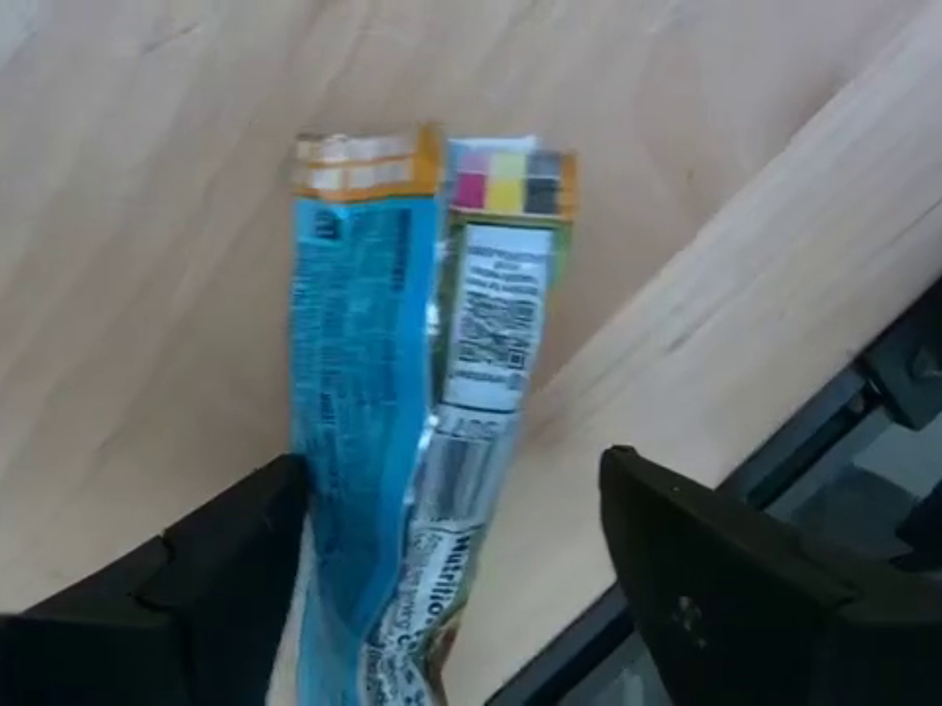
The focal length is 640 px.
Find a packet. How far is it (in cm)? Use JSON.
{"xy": [432, 216], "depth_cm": 8.7}
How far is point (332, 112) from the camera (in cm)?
9.5
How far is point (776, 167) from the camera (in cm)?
11.0
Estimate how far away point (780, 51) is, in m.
0.104
